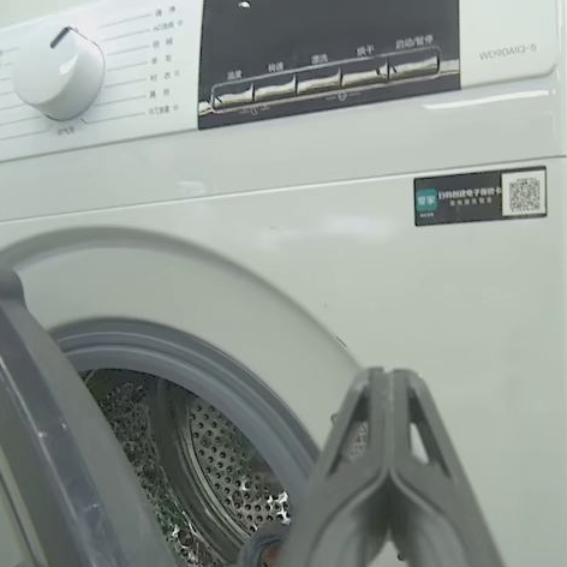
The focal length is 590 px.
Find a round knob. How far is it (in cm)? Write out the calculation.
Pixel: (59, 63)
Edge pixels: (36, 108), (81, 35)
Apparent size = √((81 - 36)² + (108 - 35)²) = 86 px
Actual size ≈ 4.6 cm
Depth = focal length × actual size / apparent size = 590 × 4.6 / 86 = 31.6 cm
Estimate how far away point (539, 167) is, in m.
0.25
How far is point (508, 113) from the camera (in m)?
0.25
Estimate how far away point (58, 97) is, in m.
0.30
